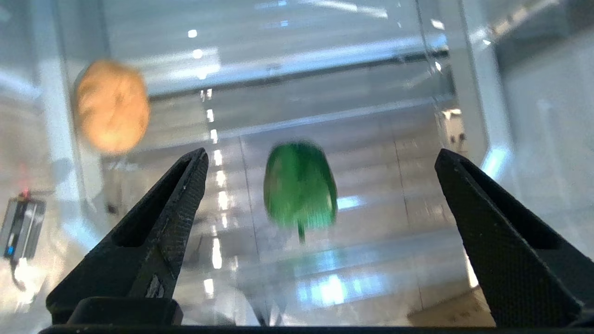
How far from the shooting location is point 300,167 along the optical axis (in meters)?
0.265

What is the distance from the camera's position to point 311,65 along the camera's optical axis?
38.3cm

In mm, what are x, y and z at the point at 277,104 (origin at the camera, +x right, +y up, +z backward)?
(-28, 84, -394)

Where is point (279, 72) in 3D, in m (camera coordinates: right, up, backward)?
(-0.025, 0.122, -0.382)

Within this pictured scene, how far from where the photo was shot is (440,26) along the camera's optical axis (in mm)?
362

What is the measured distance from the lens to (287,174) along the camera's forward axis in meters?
0.265

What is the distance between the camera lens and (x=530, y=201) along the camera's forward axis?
0.321 m

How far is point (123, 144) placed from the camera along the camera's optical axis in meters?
0.310

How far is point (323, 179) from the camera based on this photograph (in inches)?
10.37

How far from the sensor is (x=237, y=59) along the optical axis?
370 millimetres

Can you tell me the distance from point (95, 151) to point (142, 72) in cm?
11.7

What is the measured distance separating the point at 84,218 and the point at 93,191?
0.028m
